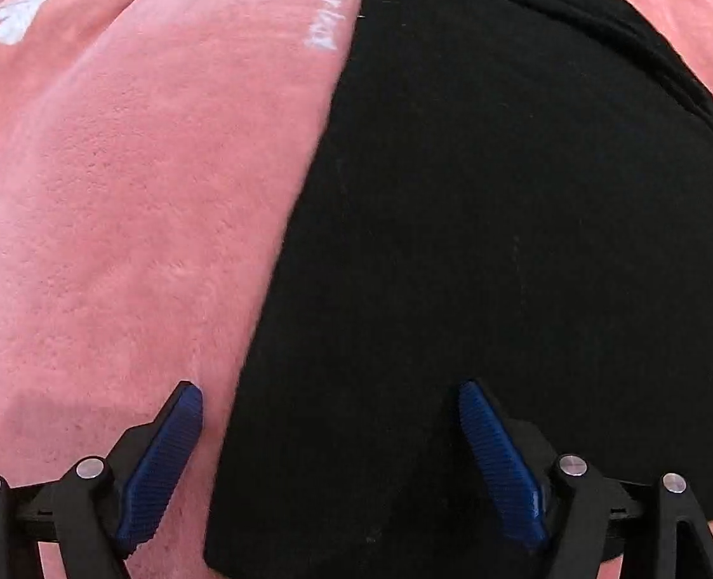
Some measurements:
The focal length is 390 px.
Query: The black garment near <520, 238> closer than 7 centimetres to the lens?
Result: no
